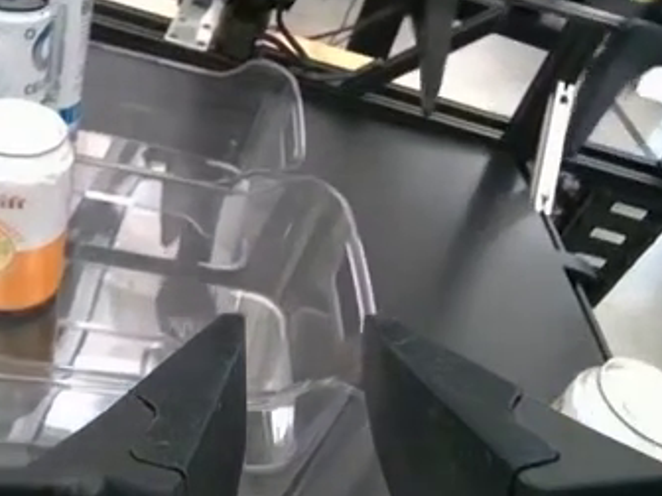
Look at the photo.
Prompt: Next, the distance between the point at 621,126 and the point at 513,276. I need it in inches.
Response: Approx. 128.0 inches

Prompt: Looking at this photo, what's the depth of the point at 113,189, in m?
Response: Approx. 0.514 meters

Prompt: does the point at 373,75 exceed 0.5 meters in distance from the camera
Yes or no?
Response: Yes

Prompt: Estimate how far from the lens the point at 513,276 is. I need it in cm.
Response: Approx. 61.3 centimeters

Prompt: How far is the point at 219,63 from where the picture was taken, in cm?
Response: Approx. 72.6 centimeters

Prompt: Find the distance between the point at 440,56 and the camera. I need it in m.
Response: Approx. 0.367 meters

